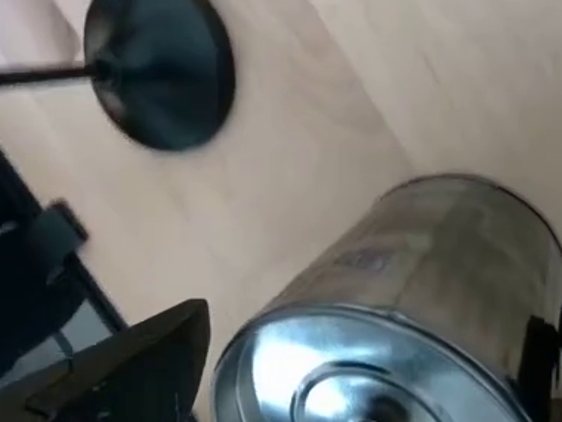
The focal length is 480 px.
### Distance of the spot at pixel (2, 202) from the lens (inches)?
11.6 inches.

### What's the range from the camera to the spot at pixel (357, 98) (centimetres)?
17.3 centimetres.

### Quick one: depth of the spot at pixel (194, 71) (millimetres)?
187 millimetres.

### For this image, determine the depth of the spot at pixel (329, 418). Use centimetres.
10.1 centimetres.

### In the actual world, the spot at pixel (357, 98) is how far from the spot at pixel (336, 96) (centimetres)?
0.8 centimetres.

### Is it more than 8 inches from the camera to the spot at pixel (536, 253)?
No.

